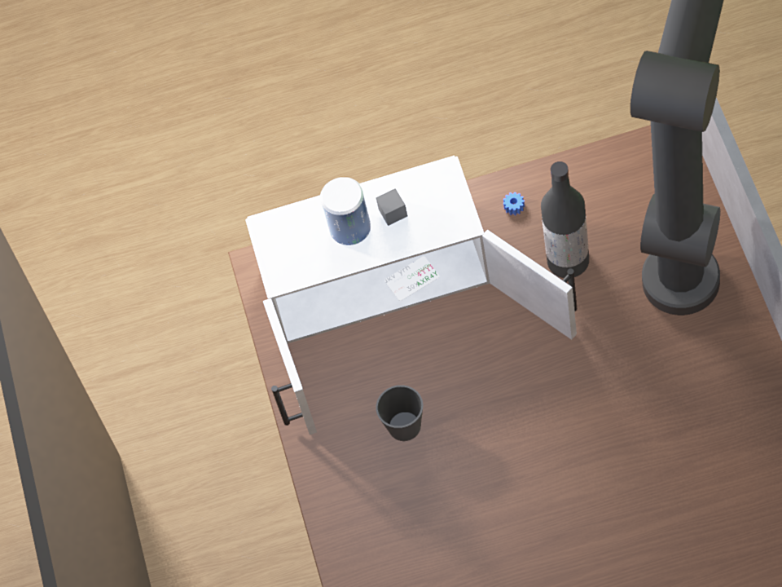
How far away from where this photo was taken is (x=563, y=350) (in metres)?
3.84

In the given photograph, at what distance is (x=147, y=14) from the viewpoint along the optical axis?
5.13m

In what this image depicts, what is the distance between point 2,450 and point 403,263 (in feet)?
3.71

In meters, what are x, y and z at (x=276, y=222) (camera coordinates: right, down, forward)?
(-0.200, -0.124, 3.836)

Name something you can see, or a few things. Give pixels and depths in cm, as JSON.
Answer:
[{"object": "bottle", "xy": [564, 225], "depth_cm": 374.9}, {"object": "block", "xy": [391, 206], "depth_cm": 377.7}]

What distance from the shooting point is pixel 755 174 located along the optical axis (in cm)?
472.2

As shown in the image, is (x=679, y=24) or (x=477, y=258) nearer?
(x=679, y=24)

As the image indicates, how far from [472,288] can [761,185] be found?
1.04 m

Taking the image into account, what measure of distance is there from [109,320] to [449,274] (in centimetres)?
107.8

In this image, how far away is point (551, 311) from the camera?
3.81 meters

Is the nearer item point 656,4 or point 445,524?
point 445,524

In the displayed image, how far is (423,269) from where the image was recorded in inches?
155.08

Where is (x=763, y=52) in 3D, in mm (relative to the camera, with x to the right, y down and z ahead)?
(827, -534, 4875)

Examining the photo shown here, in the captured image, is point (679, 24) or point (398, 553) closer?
point (679, 24)

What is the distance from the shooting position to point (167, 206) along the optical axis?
15.952 ft

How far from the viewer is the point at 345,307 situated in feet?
12.86

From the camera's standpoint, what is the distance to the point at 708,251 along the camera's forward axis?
12.101 ft

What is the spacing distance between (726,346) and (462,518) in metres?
0.55
